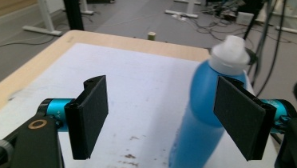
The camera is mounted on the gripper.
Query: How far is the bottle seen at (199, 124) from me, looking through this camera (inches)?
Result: 6.7 in.
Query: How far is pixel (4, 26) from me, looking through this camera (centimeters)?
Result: 193.2 cm.
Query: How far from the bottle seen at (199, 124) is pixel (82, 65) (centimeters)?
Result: 36.2 cm.
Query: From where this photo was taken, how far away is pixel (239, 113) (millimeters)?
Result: 84 mm.
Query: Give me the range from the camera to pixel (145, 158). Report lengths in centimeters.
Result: 26.7 cm.
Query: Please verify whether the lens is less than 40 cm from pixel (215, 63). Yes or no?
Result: Yes.
